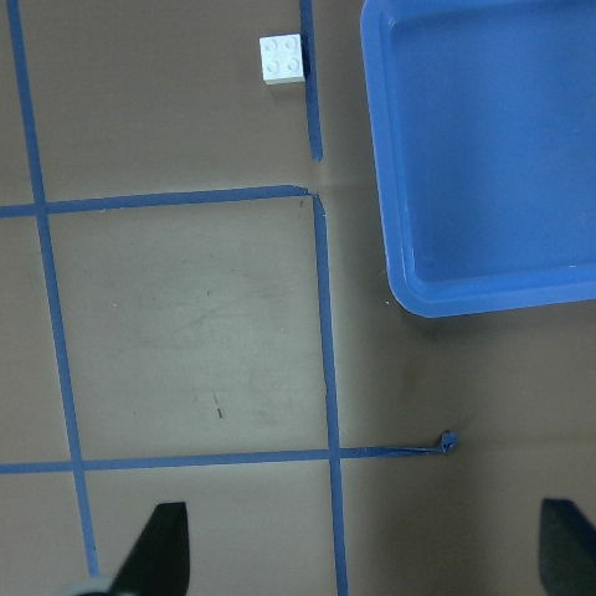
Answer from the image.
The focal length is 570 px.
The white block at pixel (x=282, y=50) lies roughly 38.7 centimetres from the fingertips.
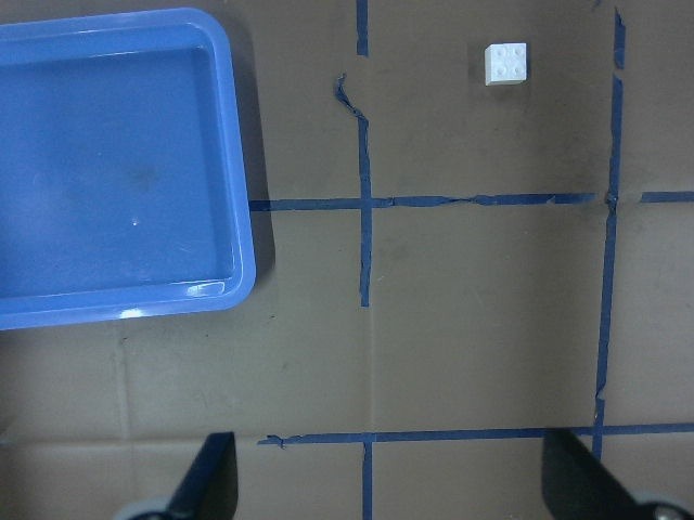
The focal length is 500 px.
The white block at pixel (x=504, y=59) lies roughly 38.6 centimetres from the fingertips.
